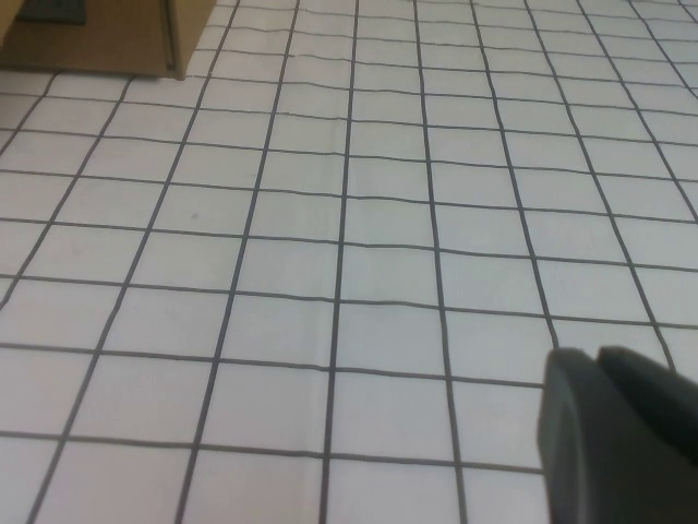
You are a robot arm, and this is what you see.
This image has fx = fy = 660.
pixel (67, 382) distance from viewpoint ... 10.3 inches
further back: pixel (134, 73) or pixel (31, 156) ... pixel (134, 73)
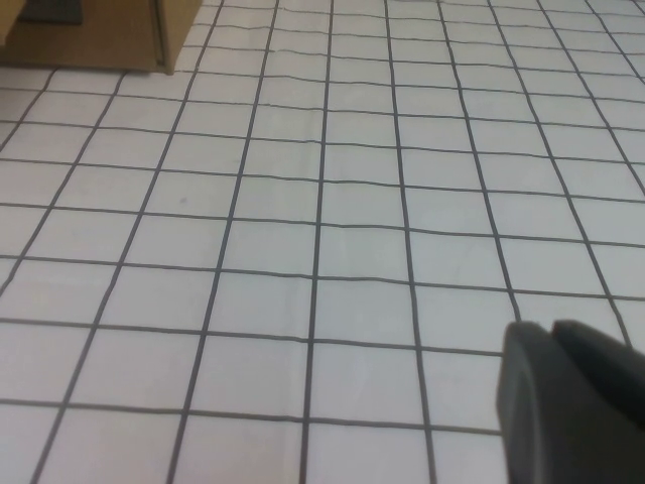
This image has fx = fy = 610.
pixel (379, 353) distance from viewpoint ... 10.5 inches
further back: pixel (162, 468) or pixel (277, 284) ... pixel (277, 284)
